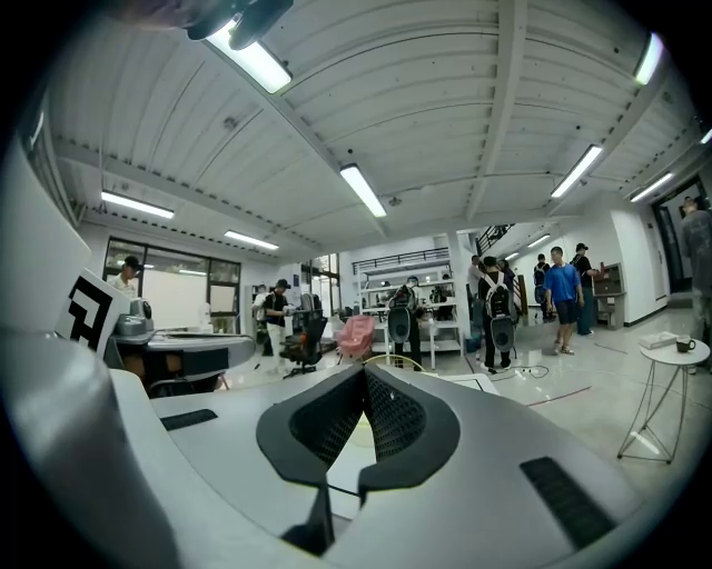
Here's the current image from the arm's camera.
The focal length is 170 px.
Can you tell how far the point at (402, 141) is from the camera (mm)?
~1508 millimetres.

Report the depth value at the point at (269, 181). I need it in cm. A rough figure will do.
~190 centimetres.

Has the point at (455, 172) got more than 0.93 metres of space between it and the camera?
Yes.

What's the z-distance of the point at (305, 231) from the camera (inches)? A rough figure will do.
~141 inches.

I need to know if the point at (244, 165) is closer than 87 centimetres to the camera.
No.

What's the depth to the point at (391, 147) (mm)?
~1588 millimetres.

